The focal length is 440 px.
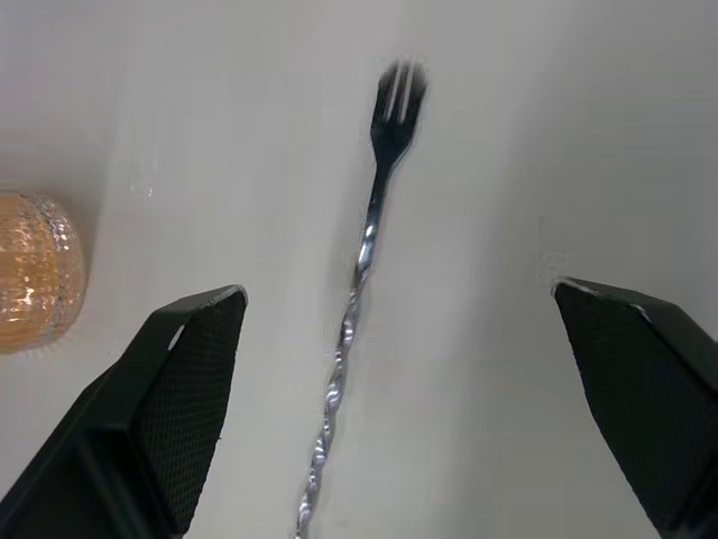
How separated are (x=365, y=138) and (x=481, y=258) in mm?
53

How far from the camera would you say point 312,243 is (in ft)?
0.482

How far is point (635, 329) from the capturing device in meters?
0.073

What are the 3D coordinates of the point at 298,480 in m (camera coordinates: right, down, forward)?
(-0.019, 0.072, 0.147)

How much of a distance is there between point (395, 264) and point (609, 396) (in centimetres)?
7.3

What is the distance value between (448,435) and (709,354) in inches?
3.27

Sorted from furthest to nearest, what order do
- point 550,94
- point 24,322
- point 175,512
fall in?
point 24,322, point 550,94, point 175,512

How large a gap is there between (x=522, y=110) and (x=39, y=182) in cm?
18.8

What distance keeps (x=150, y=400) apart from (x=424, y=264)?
0.305ft

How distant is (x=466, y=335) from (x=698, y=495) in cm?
7.3

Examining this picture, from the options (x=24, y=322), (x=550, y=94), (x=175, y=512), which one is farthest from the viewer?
(x=24, y=322)

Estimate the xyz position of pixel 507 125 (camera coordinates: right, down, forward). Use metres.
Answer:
(0.045, -0.041, 0.129)

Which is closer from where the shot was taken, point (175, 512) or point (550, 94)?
point (175, 512)

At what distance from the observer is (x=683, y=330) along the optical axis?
6.8 cm

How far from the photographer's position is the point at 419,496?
0.136m

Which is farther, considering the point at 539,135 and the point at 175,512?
the point at 539,135

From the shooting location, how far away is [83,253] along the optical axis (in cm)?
17.6

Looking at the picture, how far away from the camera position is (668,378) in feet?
0.216

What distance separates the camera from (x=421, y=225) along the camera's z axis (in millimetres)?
137

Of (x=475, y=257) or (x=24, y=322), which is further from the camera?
(x=24, y=322)

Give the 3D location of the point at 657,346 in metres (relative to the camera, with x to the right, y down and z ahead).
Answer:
(0.047, 0.013, 0.068)

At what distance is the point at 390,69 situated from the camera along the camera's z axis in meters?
0.138

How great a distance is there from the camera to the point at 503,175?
129 millimetres
